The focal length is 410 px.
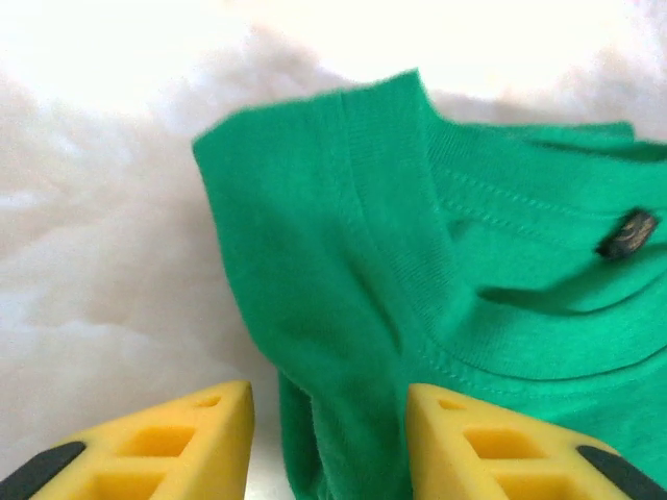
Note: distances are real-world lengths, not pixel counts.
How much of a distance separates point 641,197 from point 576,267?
2.9cm

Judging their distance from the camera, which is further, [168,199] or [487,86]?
[487,86]

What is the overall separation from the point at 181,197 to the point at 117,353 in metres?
0.047

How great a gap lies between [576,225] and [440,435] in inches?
3.42

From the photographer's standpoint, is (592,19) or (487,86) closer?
(487,86)

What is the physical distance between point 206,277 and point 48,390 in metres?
0.048

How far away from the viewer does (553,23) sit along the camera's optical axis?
0.209 m

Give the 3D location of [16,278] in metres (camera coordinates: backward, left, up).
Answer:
(-0.103, 0.079, -0.006)

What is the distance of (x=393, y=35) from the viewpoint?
0.166 meters

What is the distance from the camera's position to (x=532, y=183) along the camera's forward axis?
0.387 ft

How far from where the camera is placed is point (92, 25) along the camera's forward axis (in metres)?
0.121

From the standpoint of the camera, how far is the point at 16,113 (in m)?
0.110

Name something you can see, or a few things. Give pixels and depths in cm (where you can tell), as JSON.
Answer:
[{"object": "small dark label", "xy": [627, 232], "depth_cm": 12.3}, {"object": "shirt", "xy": [417, 293]}]

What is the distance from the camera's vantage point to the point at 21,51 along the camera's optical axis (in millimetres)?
113

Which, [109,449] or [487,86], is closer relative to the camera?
[109,449]

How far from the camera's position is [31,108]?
0.365ft

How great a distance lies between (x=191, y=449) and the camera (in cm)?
6.4

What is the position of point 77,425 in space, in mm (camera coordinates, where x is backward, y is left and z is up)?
(-102, 62, -43)
